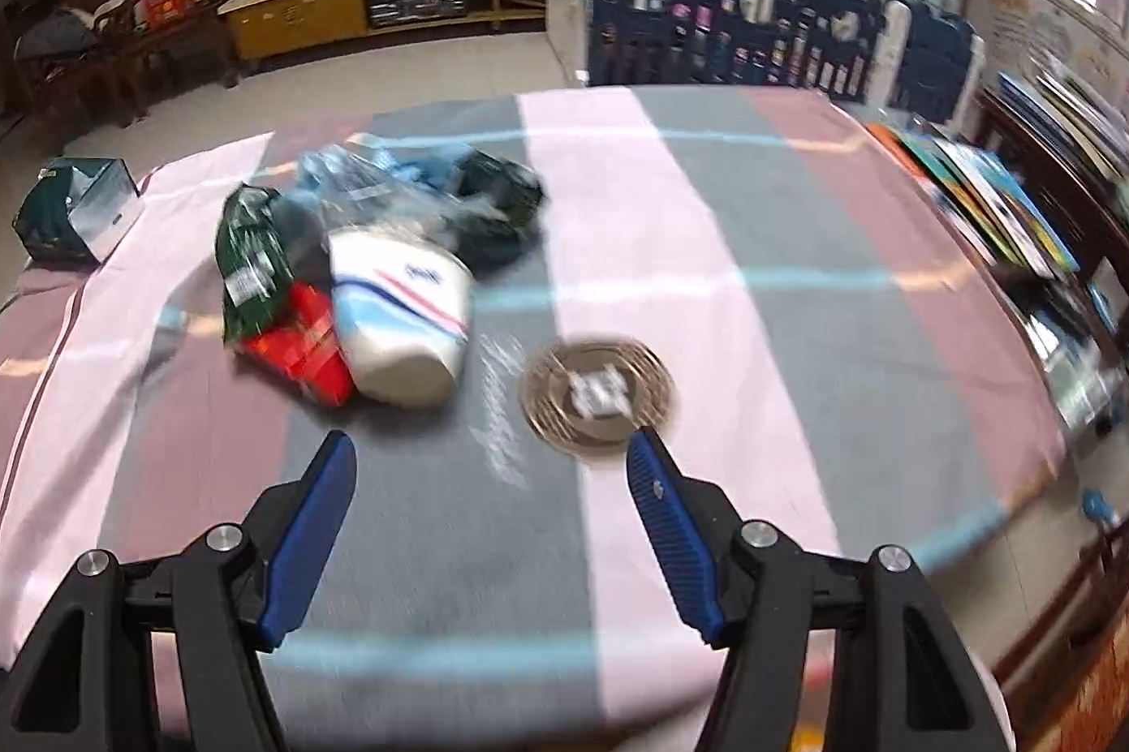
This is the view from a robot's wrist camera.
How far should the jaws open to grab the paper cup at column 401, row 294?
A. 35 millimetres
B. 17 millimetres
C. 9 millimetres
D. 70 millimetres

D

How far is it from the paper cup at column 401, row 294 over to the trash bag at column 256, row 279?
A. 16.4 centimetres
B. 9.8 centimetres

B

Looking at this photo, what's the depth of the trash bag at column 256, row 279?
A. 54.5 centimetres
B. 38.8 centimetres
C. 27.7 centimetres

C

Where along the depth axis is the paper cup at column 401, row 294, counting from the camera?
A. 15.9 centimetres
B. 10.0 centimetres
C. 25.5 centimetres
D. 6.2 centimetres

C

